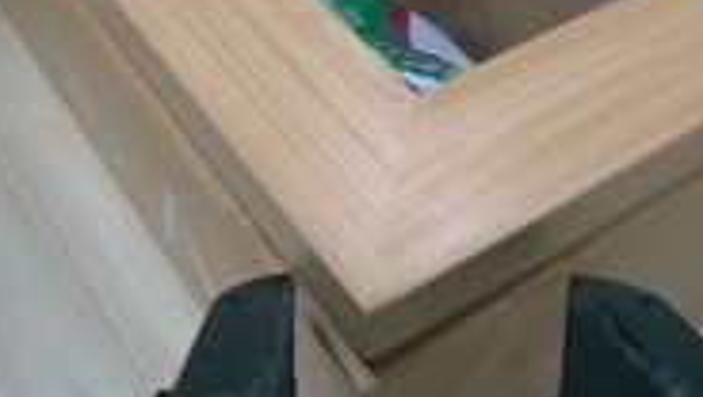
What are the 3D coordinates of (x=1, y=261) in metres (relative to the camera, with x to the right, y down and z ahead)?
(-0.087, 0.016, 0.206)

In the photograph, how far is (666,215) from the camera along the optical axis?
107mm

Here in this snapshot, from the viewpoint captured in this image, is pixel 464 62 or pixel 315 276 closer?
pixel 315 276

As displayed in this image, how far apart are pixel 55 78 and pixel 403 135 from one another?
0.156 metres

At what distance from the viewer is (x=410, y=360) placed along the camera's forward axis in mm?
87

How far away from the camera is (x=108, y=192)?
0.719ft

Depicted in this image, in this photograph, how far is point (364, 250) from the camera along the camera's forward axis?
0.300 ft

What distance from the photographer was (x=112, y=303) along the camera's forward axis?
197 mm

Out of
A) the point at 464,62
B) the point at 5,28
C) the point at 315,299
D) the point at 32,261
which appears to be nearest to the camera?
the point at 315,299

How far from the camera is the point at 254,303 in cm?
8.8

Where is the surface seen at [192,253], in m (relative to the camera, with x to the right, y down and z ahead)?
(-0.031, 0.011, 0.165)

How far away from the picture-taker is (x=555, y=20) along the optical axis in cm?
16.3

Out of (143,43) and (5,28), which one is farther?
(5,28)

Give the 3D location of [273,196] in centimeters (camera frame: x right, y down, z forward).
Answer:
(-0.9, 0.0, 9.6)

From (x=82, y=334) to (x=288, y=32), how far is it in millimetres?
110

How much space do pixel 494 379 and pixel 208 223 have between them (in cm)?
4.7

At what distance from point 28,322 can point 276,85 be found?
0.118m

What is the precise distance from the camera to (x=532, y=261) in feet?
0.332

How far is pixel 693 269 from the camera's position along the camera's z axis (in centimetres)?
14.5

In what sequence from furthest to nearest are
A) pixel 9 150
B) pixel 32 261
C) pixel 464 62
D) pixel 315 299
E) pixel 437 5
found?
pixel 9 150 > pixel 32 261 > pixel 437 5 > pixel 464 62 > pixel 315 299

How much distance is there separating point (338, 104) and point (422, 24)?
0.059 meters

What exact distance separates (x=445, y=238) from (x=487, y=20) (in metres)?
0.098

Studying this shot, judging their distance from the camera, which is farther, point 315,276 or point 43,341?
point 43,341
